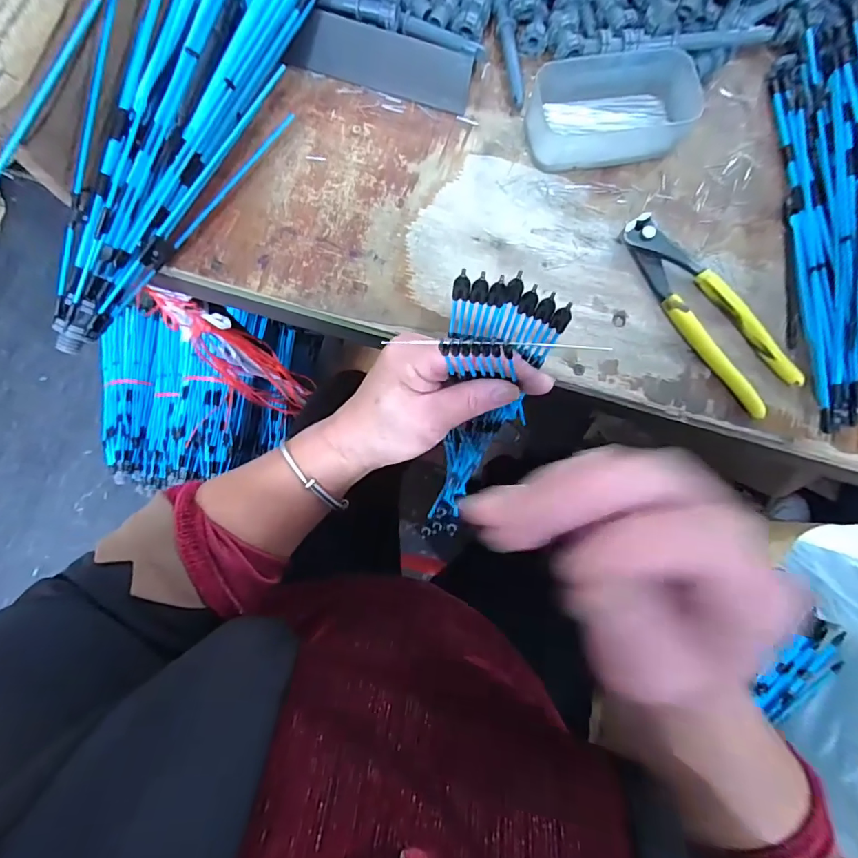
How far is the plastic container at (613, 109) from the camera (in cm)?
34.6
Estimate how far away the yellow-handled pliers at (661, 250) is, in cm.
33.4
